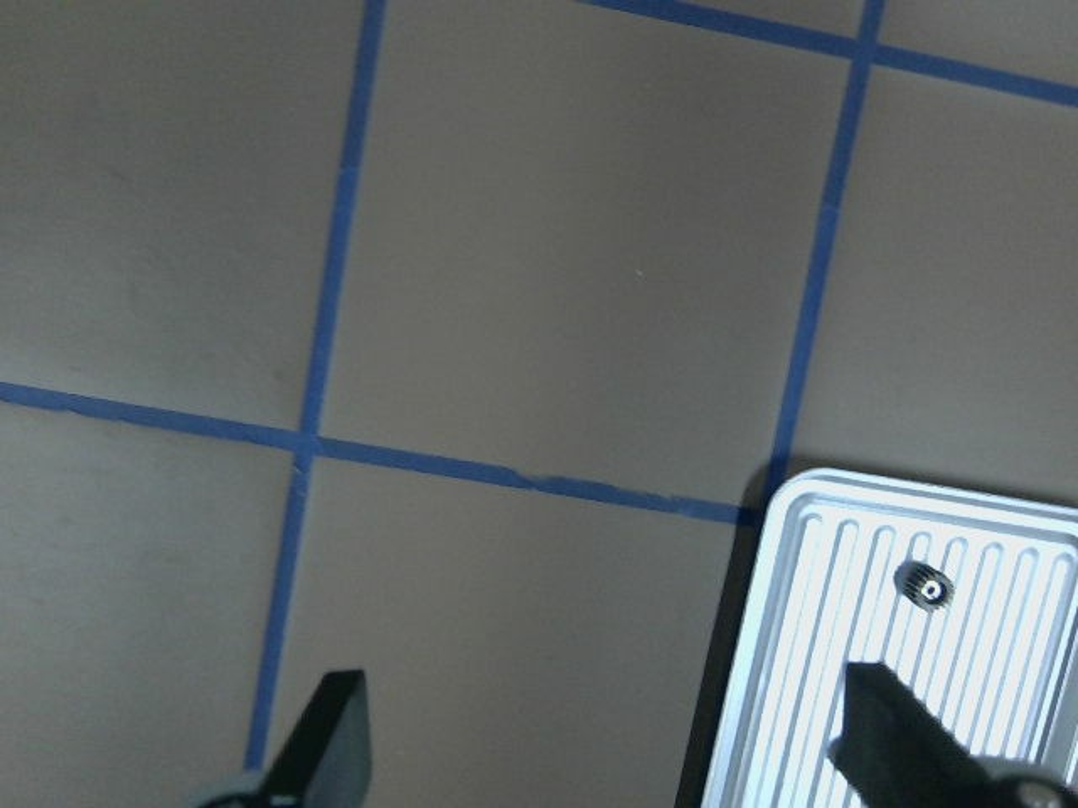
[request] Find the distance between the tray seen at <826, 640> and the camera. Give it in cm. Round it.
[reply] about 42 cm
[request] Find the distance between the gear seen at <925, 583> and the camera. Give it in cm. Round it.
[reply] about 41 cm
[request] What does the gear seen at <925, 583> measure across, in cm? Round it.
[reply] about 2 cm
[request] distance from the tray seen at <826, 640> to the gear seen at <925, 583>, in cm? Round it.
[reply] about 6 cm
[request] How long is the gear seen at <925, 583> in reality, in cm? Round it.
[reply] about 3 cm
